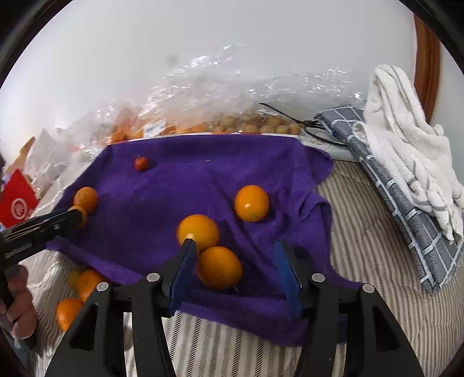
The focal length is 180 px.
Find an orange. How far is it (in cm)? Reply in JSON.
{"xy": [252, 199], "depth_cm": 15.3}
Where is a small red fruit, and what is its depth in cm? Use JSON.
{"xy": [141, 162], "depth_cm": 23.9}
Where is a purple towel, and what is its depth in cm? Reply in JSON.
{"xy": [197, 174], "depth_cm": 22.4}
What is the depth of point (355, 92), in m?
0.218
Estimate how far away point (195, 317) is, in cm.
11.0
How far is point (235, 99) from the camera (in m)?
0.275
